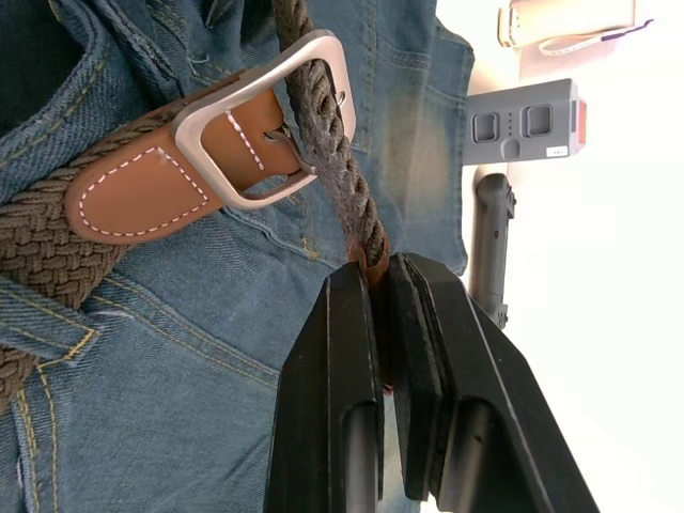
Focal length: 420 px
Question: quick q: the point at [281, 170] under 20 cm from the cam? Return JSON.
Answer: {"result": true}

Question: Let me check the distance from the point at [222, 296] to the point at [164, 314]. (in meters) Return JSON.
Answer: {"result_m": 0.032}

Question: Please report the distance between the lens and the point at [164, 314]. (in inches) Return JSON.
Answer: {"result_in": 6.5}

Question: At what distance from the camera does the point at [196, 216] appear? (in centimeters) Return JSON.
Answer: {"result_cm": 12.6}

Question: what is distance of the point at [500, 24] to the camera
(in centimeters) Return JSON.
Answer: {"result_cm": 56.0}

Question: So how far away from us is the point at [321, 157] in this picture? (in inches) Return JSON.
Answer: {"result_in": 3.7}

